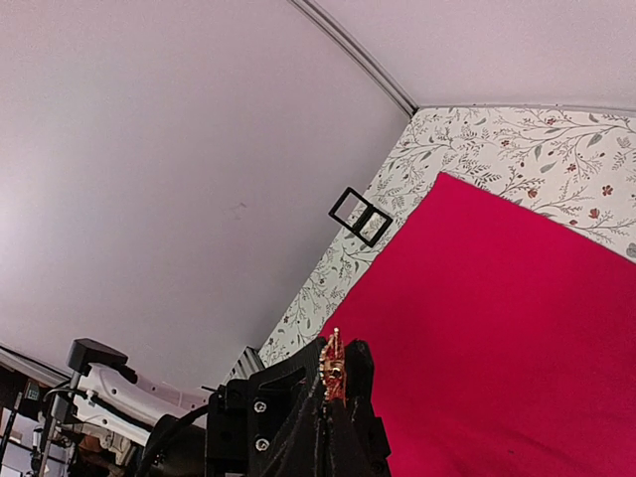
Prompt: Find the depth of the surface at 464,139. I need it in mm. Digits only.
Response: 592

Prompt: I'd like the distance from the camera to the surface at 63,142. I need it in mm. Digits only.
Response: 508

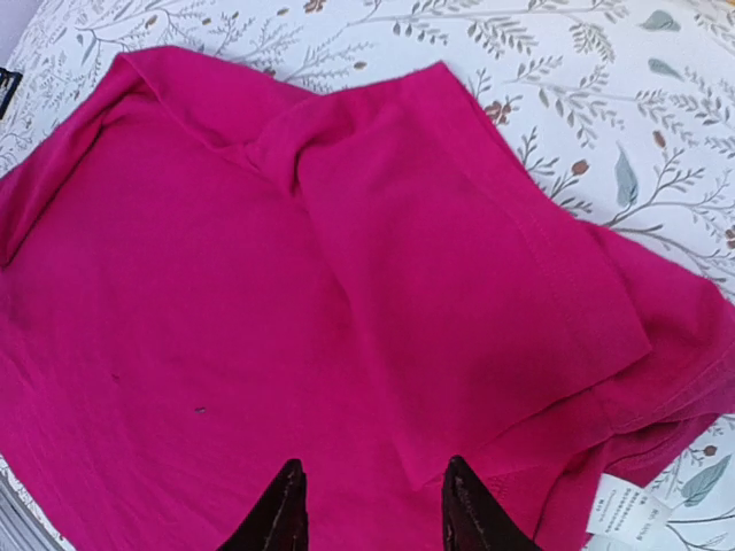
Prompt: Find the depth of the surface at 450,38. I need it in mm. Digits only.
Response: 184

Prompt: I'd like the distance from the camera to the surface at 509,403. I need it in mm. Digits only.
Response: 134

